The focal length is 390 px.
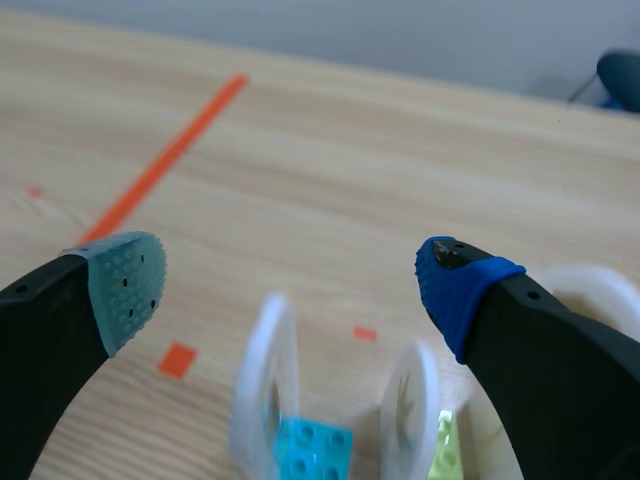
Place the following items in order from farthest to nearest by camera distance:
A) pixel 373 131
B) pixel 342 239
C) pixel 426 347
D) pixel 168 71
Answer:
pixel 168 71
pixel 373 131
pixel 342 239
pixel 426 347

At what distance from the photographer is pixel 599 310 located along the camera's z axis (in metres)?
0.18

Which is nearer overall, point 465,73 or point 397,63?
point 397,63

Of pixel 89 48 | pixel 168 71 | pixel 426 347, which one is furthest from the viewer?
pixel 89 48

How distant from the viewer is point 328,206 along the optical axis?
33.4 cm

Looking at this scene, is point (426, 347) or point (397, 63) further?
point (397, 63)

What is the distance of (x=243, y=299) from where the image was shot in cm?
27.7

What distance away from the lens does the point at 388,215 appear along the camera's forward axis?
0.33 metres

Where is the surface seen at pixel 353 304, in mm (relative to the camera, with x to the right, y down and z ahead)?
(19, 47, 276)

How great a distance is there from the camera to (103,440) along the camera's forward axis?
0.716ft

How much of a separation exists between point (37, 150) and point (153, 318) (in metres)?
0.24

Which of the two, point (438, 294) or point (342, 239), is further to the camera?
point (342, 239)

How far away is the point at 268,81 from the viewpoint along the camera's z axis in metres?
0.46

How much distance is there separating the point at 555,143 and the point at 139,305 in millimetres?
416

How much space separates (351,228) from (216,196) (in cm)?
12.1

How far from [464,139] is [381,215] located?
140 millimetres

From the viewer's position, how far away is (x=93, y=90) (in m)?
0.44

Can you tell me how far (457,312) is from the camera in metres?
0.10

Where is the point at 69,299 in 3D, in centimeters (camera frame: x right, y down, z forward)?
(-6.0, 1.4, 9.0)

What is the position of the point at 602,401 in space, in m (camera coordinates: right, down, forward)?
(0.046, 0.027, 0.064)

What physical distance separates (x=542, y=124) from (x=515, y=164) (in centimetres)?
8.2

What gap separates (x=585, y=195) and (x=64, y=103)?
0.54 metres

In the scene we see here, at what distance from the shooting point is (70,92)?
440mm
